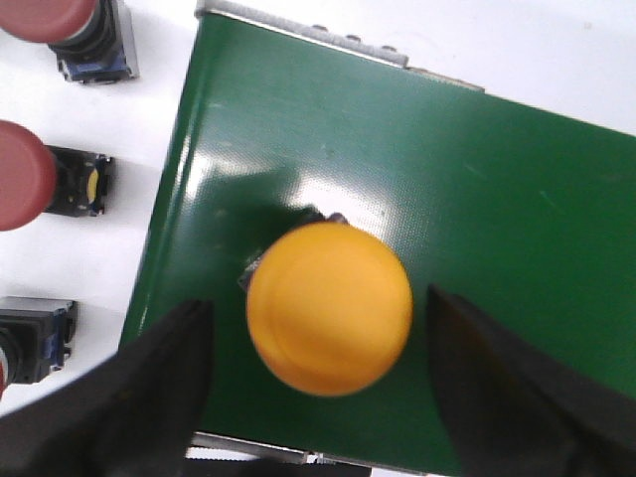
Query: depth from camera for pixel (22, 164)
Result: About 6.6 in from the camera.
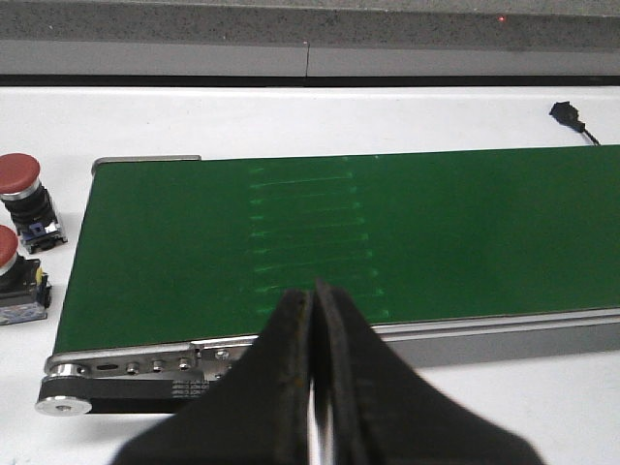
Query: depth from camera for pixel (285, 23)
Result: About 19.1 in from the camera.
